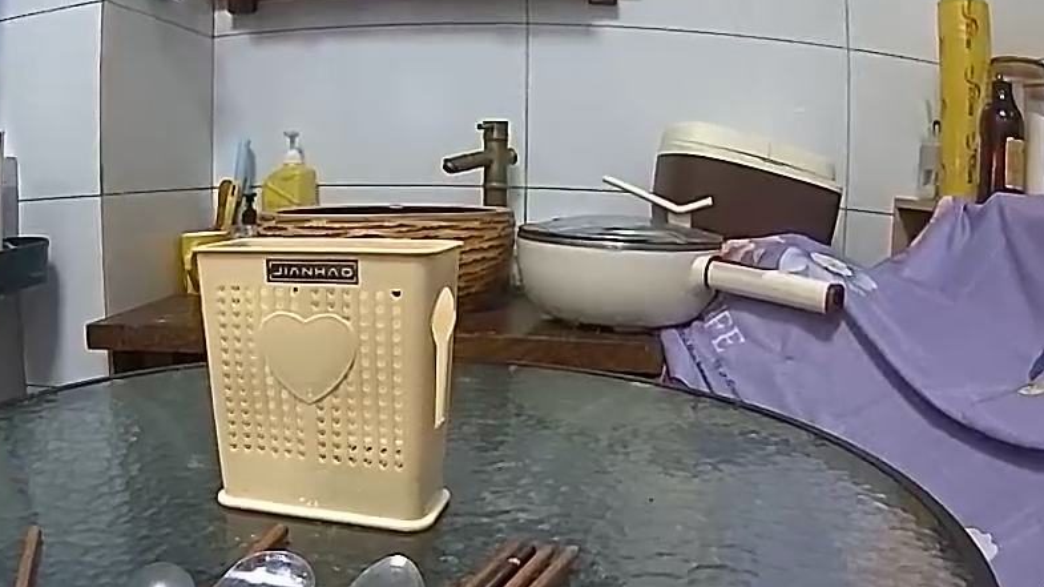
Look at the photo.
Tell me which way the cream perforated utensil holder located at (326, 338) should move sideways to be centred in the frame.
Right
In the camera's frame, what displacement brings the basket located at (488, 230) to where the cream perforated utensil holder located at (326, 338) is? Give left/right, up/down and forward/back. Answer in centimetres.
Left 15.5 cm, then down 18.8 cm, then back 68.0 cm
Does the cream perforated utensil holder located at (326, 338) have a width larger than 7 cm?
Yes
